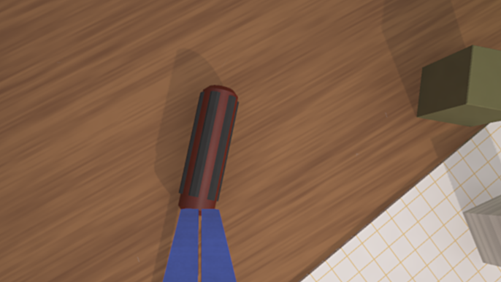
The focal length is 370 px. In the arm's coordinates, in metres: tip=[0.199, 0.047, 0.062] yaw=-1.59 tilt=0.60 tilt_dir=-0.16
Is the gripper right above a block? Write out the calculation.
Block: pixel (467, 88)
Where the gripper would land if lowered straight down: (183, 204)
Offset right in the image ≈ 0.158 m
Offset up in the image ≈ 0.067 m
Image right, in the arm's axes = (cos(yaw), sin(yaw)) = (cos(-1.59), sin(-1.59)) = (-0.019, -1.000)
Image up, in the arm's axes = (-sin(yaw), cos(yaw)) = (1.000, -0.019)
Move = offset right * image right + offset up * image up = 0.158 * (-0.019, -1.000) + 0.067 * (1.000, -0.019) = (0.064, -0.159) m
Goal = tip + move = (0.199, 0.047) + (0.064, -0.159) = (0.263, -0.112) m
Distance to move = sqrt(0.064^2 + (-0.159)^2) = 0.171 m
Lined up (within 0.02 m)? 0.171 >= 0.02, so no
